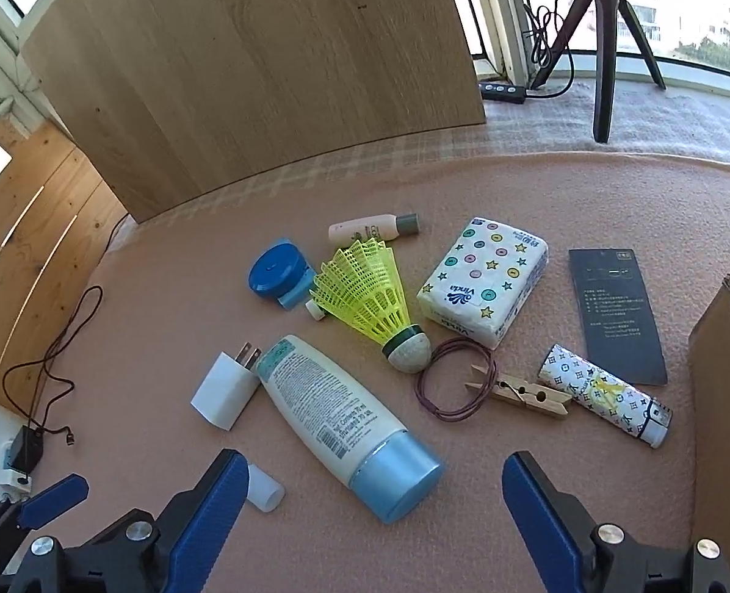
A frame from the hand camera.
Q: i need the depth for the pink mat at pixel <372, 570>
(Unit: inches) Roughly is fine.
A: 6 in
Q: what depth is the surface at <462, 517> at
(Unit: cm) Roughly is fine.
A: 16 cm
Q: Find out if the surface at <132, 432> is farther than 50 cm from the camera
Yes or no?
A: no
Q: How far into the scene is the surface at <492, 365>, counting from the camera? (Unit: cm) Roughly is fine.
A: 19 cm
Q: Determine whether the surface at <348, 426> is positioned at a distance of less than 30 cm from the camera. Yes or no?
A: yes
